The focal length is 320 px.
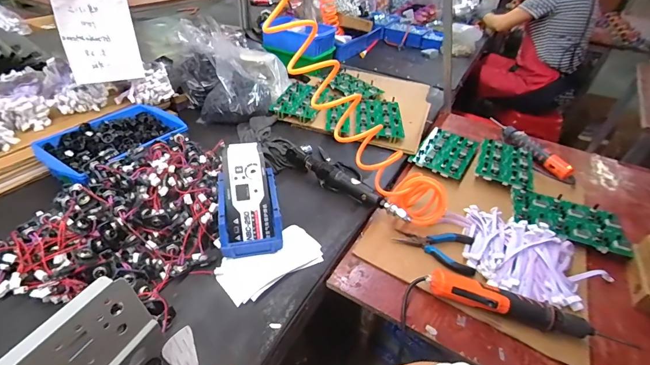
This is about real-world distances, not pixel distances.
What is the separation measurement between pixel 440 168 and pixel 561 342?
0.434m

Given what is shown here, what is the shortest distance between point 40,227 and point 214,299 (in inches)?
12.17

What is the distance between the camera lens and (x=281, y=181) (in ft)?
2.510

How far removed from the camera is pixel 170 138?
67.8 cm

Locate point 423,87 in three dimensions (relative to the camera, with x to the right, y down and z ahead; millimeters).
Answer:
(384, -373, 1265)

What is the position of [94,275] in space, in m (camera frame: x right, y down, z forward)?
(-0.322, 0.129, 0.453)

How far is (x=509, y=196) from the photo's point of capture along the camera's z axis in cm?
77.7

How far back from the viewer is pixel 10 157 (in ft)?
2.172

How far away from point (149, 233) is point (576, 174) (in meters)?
1.047

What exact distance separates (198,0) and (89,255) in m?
2.279

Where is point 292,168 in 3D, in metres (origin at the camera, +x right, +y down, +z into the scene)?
(-0.077, -0.032, 0.760)

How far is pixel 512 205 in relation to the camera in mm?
753

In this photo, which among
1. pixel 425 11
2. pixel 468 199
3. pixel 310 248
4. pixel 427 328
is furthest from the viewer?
pixel 425 11

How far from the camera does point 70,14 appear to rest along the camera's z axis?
0.679 metres

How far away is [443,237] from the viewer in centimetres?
64.1

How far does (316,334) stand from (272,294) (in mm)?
724

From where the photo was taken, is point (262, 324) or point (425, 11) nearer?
point (262, 324)

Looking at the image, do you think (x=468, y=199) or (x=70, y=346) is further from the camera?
(x=468, y=199)

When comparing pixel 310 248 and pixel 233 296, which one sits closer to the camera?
pixel 233 296

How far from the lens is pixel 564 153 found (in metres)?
0.980

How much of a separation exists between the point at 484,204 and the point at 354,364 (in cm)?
71.0

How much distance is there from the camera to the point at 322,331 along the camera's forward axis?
3.721 ft

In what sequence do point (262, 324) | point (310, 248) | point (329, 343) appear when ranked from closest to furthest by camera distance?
point (262, 324)
point (310, 248)
point (329, 343)
